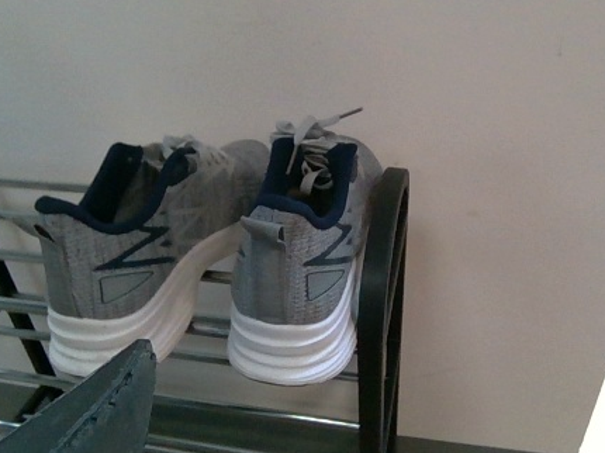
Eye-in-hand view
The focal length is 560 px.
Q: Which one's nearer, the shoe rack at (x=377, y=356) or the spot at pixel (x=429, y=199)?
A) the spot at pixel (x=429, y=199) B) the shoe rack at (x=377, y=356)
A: B
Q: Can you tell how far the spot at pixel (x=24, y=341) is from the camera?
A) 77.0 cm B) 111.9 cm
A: A
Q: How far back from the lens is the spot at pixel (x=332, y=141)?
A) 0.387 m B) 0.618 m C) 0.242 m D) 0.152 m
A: A
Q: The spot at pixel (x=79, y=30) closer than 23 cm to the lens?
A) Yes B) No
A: B
